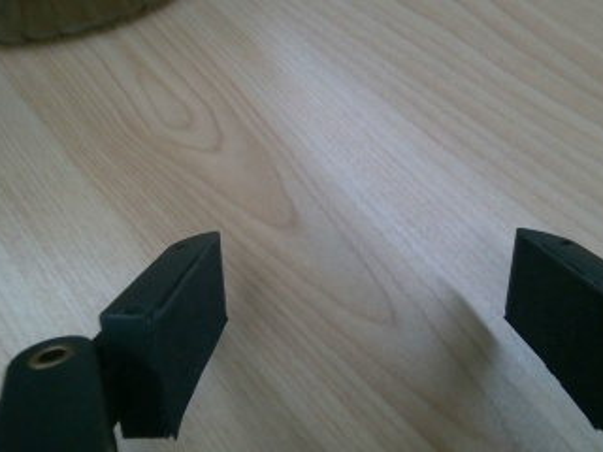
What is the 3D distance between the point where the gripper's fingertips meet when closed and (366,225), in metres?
0.013

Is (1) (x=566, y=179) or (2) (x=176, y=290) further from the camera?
(1) (x=566, y=179)

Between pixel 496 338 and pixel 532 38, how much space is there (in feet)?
0.398

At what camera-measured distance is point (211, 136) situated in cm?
13.7

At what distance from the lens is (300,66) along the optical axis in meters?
0.150

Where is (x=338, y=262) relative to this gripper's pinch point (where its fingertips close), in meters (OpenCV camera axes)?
(-0.006, 0.004, 0.006)

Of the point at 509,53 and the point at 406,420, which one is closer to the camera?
the point at 406,420

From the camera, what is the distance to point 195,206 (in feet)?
0.415

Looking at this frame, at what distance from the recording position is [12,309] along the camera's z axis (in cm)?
11.4

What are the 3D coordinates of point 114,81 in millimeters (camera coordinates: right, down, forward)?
(-65, -51, 148)

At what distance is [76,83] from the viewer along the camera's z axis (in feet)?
0.483

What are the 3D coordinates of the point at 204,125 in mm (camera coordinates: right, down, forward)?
(-32, -34, 139)

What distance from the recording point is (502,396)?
10.2 cm

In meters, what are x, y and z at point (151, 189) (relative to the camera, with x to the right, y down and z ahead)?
(-0.046, -0.011, 0.129)

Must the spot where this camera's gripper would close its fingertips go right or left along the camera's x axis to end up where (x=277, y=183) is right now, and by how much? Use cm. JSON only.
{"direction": "left", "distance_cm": 2.4}

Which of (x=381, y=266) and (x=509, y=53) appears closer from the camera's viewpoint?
(x=381, y=266)

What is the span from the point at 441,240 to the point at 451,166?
27 mm

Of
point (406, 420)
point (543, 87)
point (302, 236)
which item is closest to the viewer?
point (406, 420)

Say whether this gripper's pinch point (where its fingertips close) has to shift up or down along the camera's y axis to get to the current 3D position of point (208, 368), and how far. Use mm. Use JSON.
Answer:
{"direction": "down", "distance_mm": 30}

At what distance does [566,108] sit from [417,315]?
9.7cm

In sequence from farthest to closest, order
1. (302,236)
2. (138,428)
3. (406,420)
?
(302,236) > (406,420) > (138,428)

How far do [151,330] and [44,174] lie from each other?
9.6 cm

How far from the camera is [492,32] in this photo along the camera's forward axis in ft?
0.514

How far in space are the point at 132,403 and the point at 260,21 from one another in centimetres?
14.3

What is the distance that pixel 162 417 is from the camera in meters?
0.066

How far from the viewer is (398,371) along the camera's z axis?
105mm

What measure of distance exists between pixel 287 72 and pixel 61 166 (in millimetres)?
81
